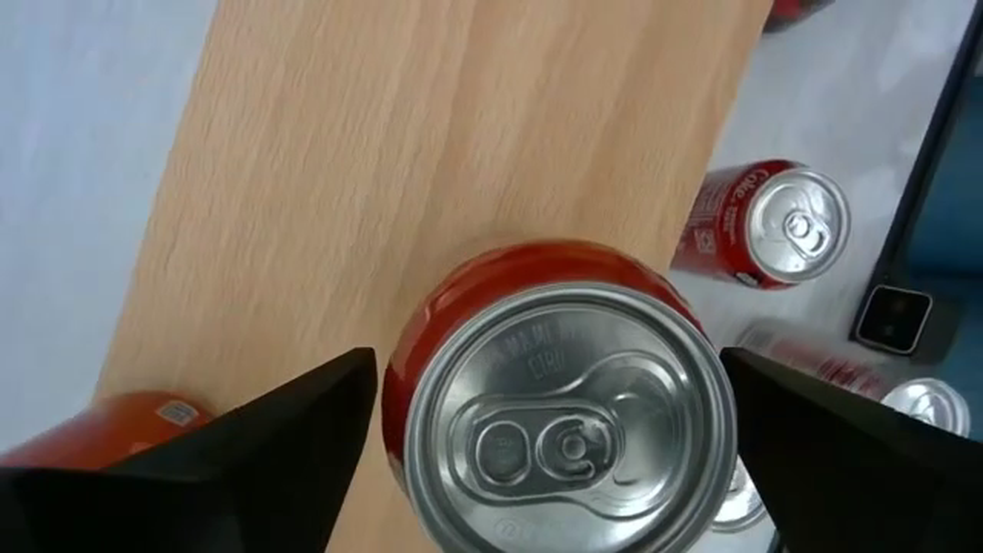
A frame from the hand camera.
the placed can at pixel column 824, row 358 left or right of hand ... right
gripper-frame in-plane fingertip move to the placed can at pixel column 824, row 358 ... right by 0.178 meters and down by 0.083 meters
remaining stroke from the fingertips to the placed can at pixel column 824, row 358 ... 0.155 meters
